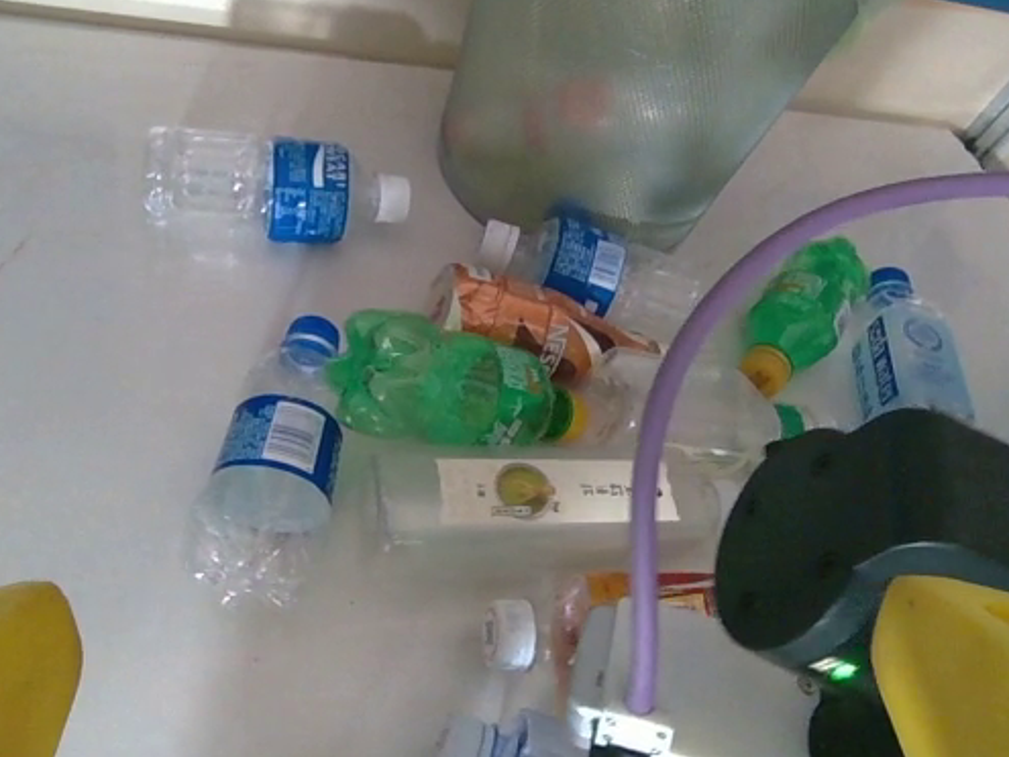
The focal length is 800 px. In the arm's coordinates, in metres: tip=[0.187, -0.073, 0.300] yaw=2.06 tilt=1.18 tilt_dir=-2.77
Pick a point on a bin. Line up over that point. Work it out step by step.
Bin: at (665, 80)
Spot straight below the gripper: below the image
Offset right in the image ≈ 0.148 m
Offset up in the image ≈ 0.362 m
Image right, in the arm's axes = (cos(yaw), sin(yaw)) = (cos(2.06), sin(2.06)) = (-0.470, 0.883)
Image up, in the arm's axes = (-sin(yaw), cos(yaw)) = (-0.883, -0.470)
Move = offset right × image right + offset up × image up = 0.148 × (-0.470, 0.883) + 0.362 × (-0.883, -0.470) = (-0.389, -0.039) m
New position = tip + move = (0.187, -0.073) + (-0.389, -0.039) = (-0.202, -0.112) m
Length of the move = √((-0.389)² + (-0.039)²) = 0.391 m
Lined up to begin with (within 0.02 m)? 0.391 ≥ 0.02, so no
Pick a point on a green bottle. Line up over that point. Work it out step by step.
Green bottle: at (449, 376)
Spot straight below the gripper: below the image
Offset right in the image ≈ 0.048 m
Offset up in the image ≈ 0.197 m
Image right, in the arm's axes = (cos(yaw), sin(yaw)) = (cos(2.06), sin(2.06)) = (-0.470, 0.883)
Image up, in the arm's axes = (-sin(yaw), cos(yaw)) = (-0.883, -0.470)
Move = offset right × image right + offset up × image up = 0.048 × (-0.470, 0.883) + 0.197 × (-0.883, -0.470) = (-0.197, -0.050) m
New position = tip + move = (0.187, -0.073) + (-0.197, -0.050) = (-0.010, -0.123) m
Length of the move = √((-0.197)² + (-0.050)²) = 0.203 m
Lined up to begin with (within 0.02 m)? 0.203 ≥ 0.02, so no
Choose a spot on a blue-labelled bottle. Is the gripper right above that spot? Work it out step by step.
Blue-labelled bottle: at (274, 186)
Spot straight below the gripper: below the image
Offset right in the image ≈ -0.054 m
Offset up in the image ≈ 0.337 m
Image right, in the arm's axes = (cos(yaw), sin(yaw)) = (cos(2.06), sin(2.06)) = (-0.470, 0.883)
Image up, in the arm's axes = (-sin(yaw), cos(yaw)) = (-0.883, -0.470)
Move = offset right × image right + offset up × image up = -0.054 × (-0.470, 0.883) + 0.337 × (-0.883, -0.470) = (-0.272, -0.206) m
New position = tip + move = (0.187, -0.073) + (-0.272, -0.206) = (-0.085, -0.279) m
Length of the move = √((-0.272)² + (-0.206)²) = 0.341 m
Lined up (within 0.02 m)? 0.341 ≥ 0.02, so no
